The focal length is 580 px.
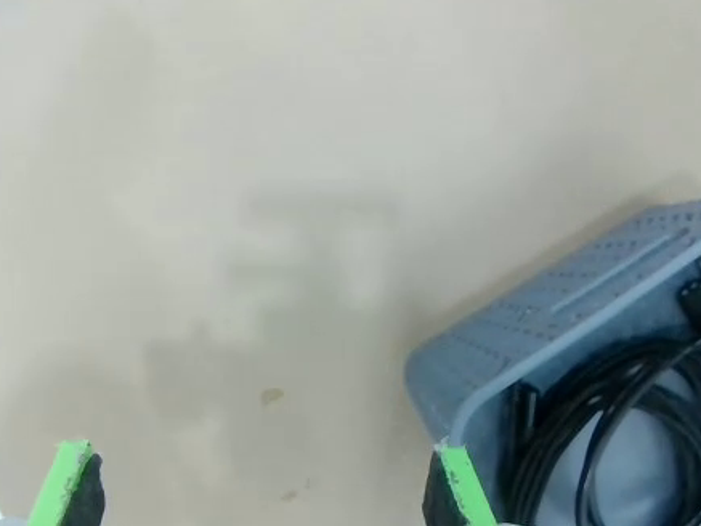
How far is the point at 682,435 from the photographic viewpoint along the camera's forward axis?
1.020 feet

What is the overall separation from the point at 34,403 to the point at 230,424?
0.115 metres

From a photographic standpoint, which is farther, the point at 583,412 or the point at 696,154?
the point at 696,154

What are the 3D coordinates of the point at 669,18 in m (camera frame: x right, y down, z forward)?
(0.215, -0.167, 0.329)

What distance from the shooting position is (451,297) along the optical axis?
0.317m

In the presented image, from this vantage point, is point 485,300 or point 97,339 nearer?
point 97,339

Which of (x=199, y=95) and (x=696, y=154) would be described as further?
(x=696, y=154)

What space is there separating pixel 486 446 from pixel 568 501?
0.244 ft

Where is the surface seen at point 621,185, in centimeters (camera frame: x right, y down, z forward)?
(16.4, -4.9, 32.7)

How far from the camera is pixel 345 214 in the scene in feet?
1.012

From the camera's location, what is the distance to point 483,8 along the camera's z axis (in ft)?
1.031

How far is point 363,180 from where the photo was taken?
309 millimetres

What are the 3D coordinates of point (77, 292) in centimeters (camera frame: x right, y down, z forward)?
(-14.8, 1.5, 29.3)

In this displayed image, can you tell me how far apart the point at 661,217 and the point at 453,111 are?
0.128 m

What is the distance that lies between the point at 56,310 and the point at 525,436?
0.269m

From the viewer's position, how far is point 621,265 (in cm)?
24.2

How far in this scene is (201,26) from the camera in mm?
297

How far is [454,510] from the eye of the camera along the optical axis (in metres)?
0.107

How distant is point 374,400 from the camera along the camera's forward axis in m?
0.313

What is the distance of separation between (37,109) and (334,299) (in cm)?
19.8

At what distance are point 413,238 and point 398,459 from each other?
124mm
